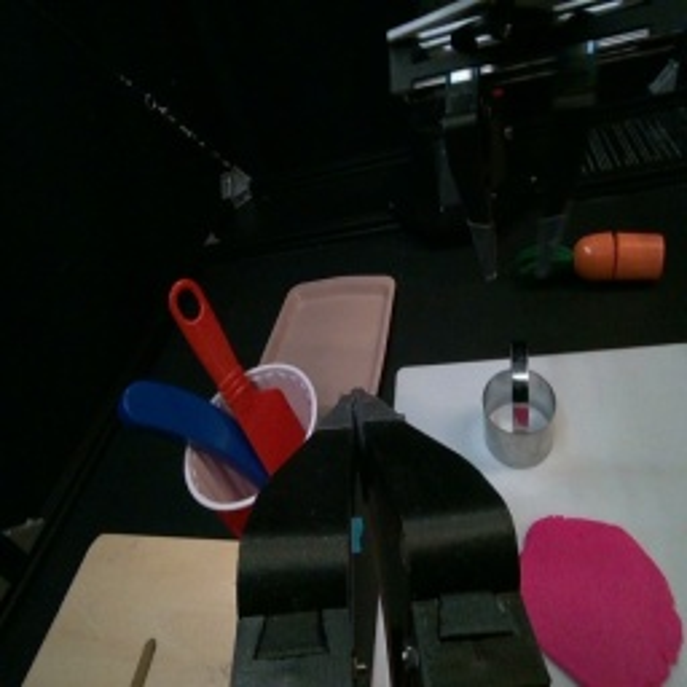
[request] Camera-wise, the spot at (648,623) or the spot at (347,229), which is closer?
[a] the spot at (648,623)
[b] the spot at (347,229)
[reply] a
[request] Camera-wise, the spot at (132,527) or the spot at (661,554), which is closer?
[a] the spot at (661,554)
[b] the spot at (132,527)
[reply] a
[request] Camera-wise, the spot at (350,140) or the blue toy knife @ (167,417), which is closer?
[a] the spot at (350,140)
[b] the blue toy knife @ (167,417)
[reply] b
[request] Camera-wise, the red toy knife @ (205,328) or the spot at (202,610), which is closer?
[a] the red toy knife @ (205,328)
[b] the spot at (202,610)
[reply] b
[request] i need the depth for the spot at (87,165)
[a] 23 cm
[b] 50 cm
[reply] b
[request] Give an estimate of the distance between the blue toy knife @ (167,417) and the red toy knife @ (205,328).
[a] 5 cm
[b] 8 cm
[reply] a
